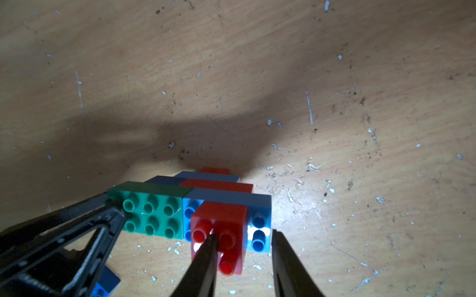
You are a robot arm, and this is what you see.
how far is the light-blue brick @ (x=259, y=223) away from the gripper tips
0.7 inches.
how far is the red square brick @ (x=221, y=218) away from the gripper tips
0.7 inches.
